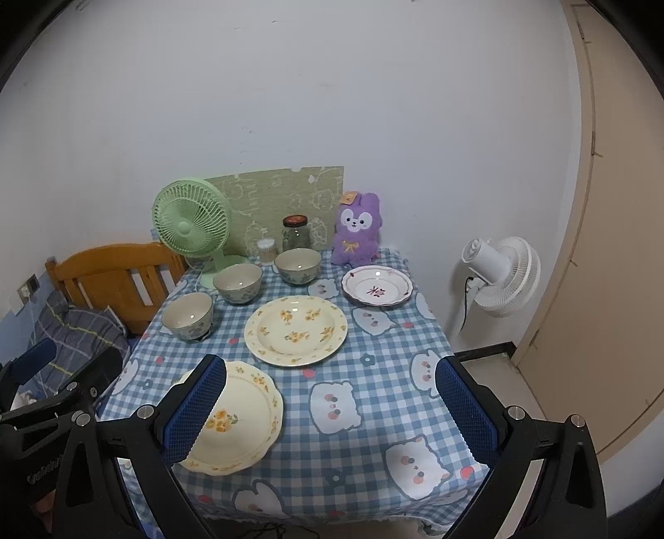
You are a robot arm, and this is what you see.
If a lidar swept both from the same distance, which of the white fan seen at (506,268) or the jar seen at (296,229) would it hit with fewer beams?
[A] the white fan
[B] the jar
B
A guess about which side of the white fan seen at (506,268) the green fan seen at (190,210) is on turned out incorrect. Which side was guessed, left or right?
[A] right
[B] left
A
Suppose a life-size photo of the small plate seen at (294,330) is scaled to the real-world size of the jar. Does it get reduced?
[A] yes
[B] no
A
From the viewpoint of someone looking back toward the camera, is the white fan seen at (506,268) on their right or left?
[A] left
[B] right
A
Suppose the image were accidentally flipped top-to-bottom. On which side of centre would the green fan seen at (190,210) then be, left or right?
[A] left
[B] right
A
